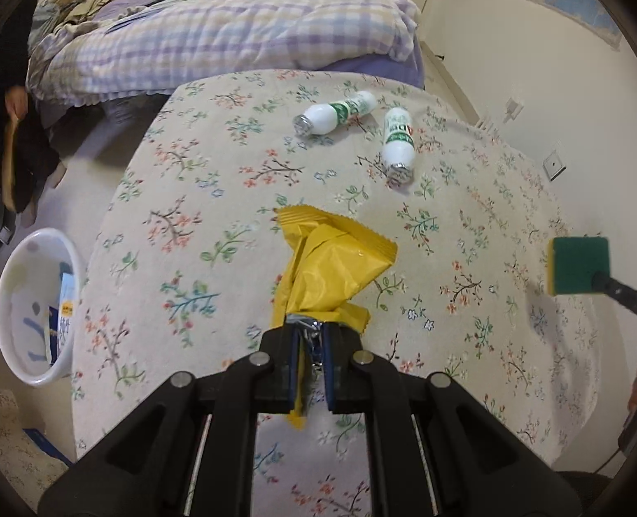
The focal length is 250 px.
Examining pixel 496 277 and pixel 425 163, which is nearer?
pixel 496 277

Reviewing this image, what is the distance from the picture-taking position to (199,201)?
202mm

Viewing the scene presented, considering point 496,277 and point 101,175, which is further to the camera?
point 101,175

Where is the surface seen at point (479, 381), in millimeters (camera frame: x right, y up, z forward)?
(145, -112, 175)

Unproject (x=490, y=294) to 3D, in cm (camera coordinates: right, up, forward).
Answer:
(17.7, -3.9, 21.6)

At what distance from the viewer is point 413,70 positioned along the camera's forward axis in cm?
35.2

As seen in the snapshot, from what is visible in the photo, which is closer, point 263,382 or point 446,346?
point 263,382

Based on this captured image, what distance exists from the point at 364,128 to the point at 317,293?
0.839 ft

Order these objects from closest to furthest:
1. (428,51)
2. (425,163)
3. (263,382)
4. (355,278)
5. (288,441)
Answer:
(263,382) < (355,278) < (288,441) < (425,163) < (428,51)

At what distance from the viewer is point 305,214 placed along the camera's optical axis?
0.12 meters

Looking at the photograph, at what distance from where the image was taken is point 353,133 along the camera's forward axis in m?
0.27

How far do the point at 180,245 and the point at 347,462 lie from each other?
20.9 cm

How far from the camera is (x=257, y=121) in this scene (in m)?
0.26

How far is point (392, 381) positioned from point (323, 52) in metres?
0.43

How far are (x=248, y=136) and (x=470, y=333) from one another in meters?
0.30

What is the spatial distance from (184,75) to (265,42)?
7.21 inches

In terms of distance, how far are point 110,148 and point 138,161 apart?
675mm

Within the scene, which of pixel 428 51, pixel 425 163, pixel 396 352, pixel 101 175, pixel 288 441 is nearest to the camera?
pixel 288 441

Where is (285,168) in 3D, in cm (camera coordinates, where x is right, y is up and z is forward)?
(-3.2, 8.8, 23.3)

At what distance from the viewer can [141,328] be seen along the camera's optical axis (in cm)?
15.0

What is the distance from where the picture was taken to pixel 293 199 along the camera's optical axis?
0.719 feet

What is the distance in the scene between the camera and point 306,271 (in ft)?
0.34

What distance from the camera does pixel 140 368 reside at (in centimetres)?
13.8
